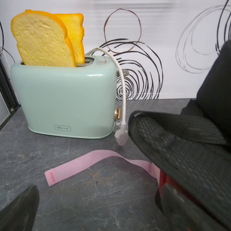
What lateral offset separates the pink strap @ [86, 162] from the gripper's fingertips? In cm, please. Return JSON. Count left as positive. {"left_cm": 2.8}
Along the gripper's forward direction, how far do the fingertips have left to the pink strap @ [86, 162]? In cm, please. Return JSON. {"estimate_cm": 13.3}
